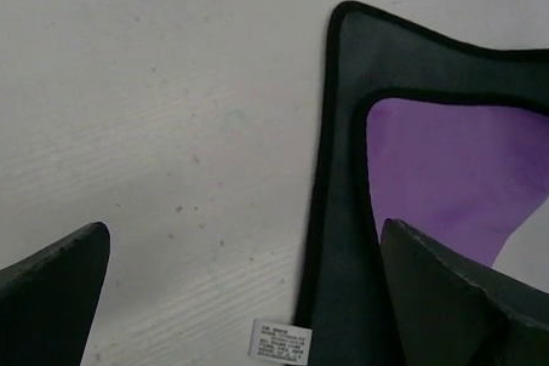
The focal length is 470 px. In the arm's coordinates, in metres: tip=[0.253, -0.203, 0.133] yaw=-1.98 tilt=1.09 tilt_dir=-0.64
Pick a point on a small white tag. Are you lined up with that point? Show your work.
Small white tag: pixel (279, 343)
Going straight down, the gripper lands at: (162, 235)
Offset right in the picture ≈ 0.071 m
Offset up in the picture ≈ -0.061 m
Picture right, in the arm's axes = (cos(yaw), sin(yaw)) = (cos(-1.98), sin(-1.98)) = (-0.398, -0.917)
Picture up, in the arm's axes = (-sin(yaw), cos(yaw)) = (0.917, -0.398)
Move = offset right * picture right + offset up * picture up = 0.071 * (-0.398, -0.917) + (-0.061) * (0.917, -0.398) = (-0.084, -0.041) m
New position = tip + move = (0.253, -0.203) + (-0.084, -0.041) = (0.169, -0.244) m
Distance to move = sqrt((-0.084)^2 + (-0.041)^2) = 0.093 m
Lined up (within 0.02 m)? 0.093 >= 0.02, so no
